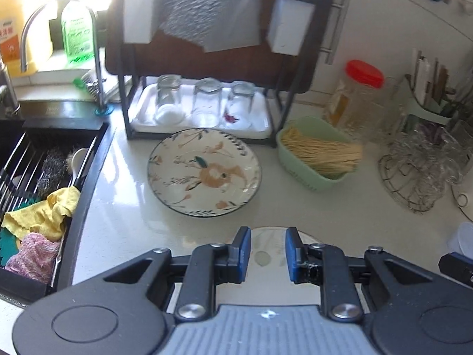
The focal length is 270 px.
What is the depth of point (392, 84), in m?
0.57
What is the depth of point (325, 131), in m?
0.52
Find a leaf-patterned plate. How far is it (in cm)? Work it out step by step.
Position in the image: (203, 172)
Edges: (147, 172), (260, 172)
Size in pixels = 260 - 147 = 113 px
Physical size ≈ 18.4 cm
Distance from the camera = focal length · physical size / size in pixels = 270 · 18.4 / 113 = 44.0 cm
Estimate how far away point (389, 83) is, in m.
0.56
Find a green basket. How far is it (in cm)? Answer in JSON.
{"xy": [311, 126], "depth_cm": 51.4}
